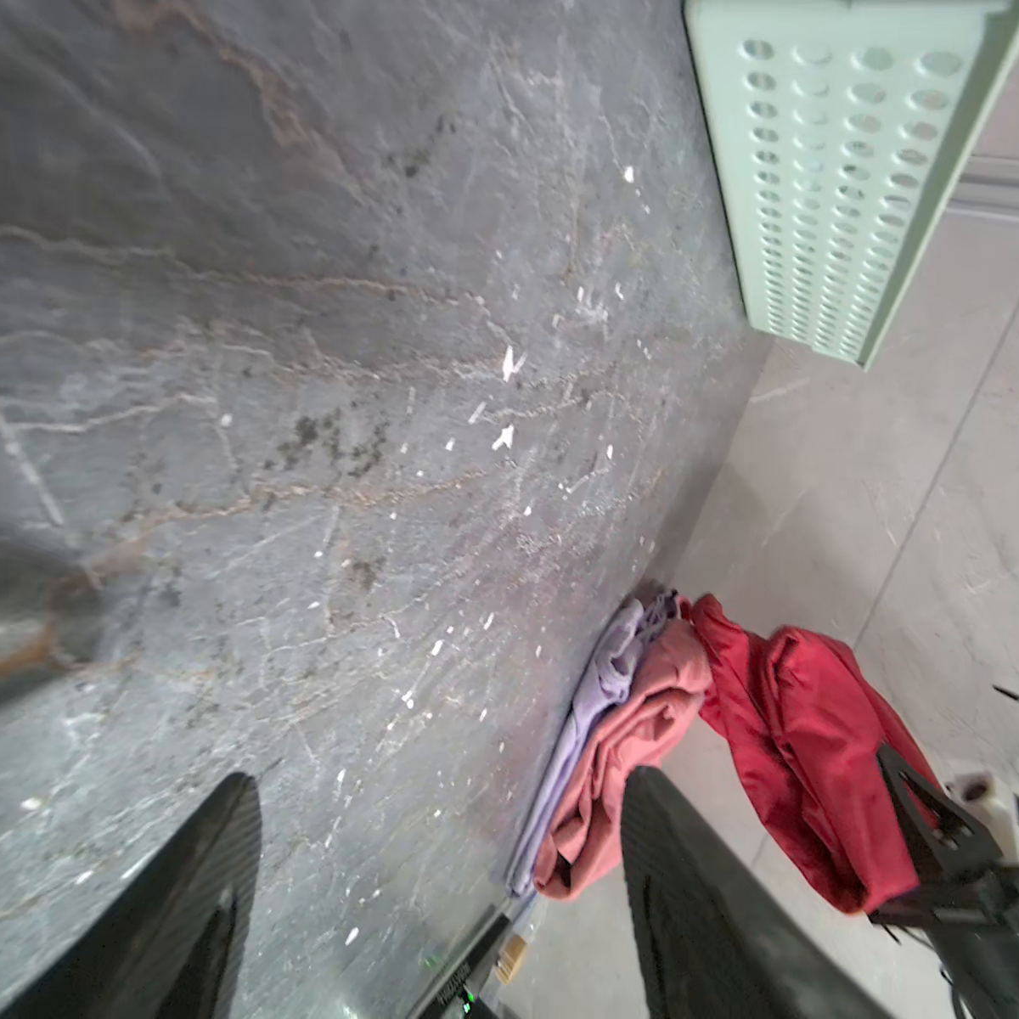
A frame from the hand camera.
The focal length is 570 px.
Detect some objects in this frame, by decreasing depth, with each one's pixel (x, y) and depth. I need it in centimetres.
1. pink cloth: [581, 844]; 43.3 cm
2. lavender cloth: [605, 684]; 40.4 cm

